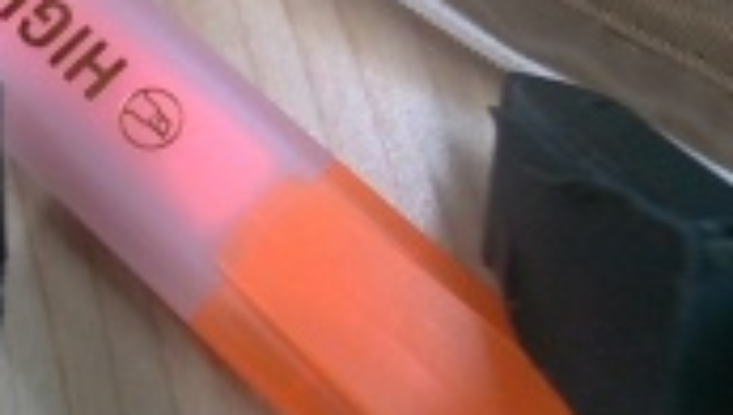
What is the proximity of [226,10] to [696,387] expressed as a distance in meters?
0.070

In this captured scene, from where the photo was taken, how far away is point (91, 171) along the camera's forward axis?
3.91 inches

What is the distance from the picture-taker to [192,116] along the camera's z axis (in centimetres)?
9.9

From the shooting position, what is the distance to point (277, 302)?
0.099 m

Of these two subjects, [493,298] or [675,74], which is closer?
[493,298]

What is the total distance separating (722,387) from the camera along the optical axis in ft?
0.245

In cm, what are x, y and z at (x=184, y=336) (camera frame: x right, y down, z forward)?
(-2.1, 1.5, 10.6)

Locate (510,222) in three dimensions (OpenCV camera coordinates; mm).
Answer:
(13, 1, 90)

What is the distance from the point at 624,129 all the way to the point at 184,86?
0.044 meters

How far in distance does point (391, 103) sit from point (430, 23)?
1.2 centimetres

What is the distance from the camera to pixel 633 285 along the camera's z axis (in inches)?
2.98

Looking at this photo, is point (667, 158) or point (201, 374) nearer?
point (667, 158)

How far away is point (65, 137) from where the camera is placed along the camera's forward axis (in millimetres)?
99

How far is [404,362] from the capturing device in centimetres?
9.8

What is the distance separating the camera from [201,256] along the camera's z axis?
0.099 meters

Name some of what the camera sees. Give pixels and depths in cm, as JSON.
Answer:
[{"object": "orange highlighter", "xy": [120, 107], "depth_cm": 9.9}]

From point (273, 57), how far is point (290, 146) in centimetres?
2.0
